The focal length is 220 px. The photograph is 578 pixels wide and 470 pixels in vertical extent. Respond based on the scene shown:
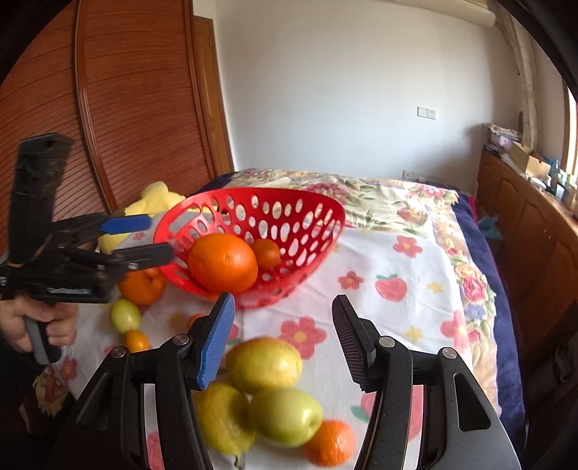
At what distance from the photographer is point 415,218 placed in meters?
0.873

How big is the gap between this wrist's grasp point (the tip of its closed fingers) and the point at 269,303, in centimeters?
14.6

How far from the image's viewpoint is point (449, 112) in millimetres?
1233

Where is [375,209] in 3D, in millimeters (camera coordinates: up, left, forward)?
(140, -429, 974)

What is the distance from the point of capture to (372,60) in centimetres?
126.0

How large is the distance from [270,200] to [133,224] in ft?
0.733

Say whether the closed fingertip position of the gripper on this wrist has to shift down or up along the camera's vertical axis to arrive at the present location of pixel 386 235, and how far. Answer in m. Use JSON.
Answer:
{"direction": "up", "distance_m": 0.043}

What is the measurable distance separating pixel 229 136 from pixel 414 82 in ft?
6.286

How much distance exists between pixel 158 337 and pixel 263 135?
2.185m

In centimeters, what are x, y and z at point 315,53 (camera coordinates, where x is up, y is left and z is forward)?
(159.0, -27.5, 139.4)

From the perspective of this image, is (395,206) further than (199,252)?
Yes

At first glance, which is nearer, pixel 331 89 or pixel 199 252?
pixel 199 252

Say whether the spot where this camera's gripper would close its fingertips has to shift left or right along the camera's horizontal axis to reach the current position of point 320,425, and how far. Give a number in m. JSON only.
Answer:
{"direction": "right", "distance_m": 0.027}

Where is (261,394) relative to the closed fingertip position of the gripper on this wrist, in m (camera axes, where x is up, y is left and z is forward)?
(-0.079, 0.018, 0.008)

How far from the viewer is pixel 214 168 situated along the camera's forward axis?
132.0 centimetres

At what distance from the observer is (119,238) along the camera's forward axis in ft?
1.892

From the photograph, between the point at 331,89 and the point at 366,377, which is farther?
the point at 331,89

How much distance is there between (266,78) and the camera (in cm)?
169.3

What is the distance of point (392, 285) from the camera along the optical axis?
0.919ft

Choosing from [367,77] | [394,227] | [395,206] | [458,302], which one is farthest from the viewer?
[367,77]

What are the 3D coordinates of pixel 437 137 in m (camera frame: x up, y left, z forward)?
(0.871, -1.312, 1.413)

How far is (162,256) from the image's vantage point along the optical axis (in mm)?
154

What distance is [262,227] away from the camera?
14.90 inches

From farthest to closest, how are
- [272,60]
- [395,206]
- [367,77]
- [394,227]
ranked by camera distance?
[272,60], [367,77], [395,206], [394,227]

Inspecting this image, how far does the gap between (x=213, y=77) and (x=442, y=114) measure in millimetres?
2135

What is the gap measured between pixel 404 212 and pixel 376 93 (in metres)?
1.212

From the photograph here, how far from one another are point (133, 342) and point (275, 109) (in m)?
2.148
